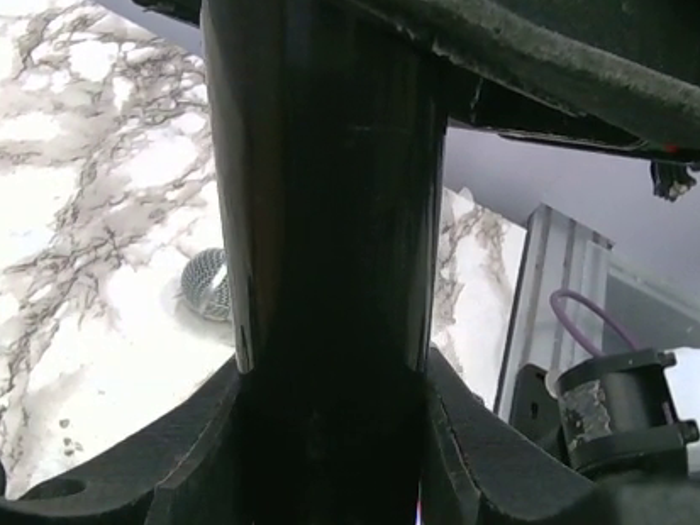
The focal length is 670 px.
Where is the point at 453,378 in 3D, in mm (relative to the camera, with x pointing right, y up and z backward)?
(19, -21, -121)

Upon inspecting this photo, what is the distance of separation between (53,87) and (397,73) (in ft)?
1.807

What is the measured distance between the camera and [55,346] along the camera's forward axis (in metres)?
0.432

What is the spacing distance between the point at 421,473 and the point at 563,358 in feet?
1.636

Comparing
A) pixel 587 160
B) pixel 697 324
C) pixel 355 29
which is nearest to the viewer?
pixel 355 29

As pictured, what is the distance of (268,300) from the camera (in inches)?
3.92

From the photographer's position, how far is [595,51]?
0.261ft

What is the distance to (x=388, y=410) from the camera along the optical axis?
0.109m

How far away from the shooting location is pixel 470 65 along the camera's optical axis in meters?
0.078

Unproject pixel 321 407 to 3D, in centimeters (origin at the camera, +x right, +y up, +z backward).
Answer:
(-0.5, -2.3, -10.5)

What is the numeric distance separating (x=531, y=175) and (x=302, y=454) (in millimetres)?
607

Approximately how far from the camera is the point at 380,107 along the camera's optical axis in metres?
0.086

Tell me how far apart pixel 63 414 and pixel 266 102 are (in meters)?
0.381

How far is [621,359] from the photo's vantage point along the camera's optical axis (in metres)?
0.402

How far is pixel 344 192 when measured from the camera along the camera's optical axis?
3.53 inches

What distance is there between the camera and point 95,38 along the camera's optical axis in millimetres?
611

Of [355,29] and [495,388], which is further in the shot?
[495,388]

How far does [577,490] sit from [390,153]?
0.048m

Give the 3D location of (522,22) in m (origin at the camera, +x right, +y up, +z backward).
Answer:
(0.019, 0.027, -0.074)

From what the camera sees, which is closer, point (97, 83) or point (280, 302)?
point (280, 302)

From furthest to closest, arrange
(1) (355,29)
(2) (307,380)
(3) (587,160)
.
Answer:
(3) (587,160) > (2) (307,380) > (1) (355,29)

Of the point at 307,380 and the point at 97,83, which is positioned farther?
the point at 97,83

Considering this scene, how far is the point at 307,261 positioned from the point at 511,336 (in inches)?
20.12
